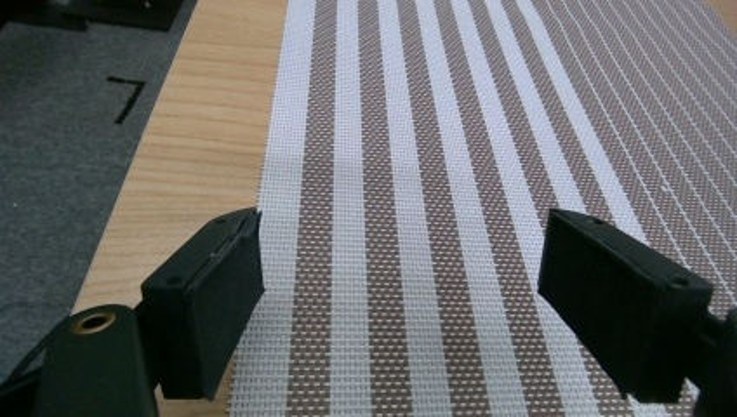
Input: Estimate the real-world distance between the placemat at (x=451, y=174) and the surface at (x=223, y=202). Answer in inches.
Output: About 3.4 inches
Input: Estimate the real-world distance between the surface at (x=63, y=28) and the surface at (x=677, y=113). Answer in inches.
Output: About 61.7 inches
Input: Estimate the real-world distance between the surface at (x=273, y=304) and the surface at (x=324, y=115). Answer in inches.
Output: About 3.2 inches
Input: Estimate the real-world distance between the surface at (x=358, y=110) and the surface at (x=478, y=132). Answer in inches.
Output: About 2.1 inches
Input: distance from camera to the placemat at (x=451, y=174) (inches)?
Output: About 5.9 inches
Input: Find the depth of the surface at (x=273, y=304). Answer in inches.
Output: About 4.4 inches
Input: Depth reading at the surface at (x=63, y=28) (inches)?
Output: About 46.1 inches
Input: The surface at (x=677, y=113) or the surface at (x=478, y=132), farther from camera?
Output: The surface at (x=677, y=113)
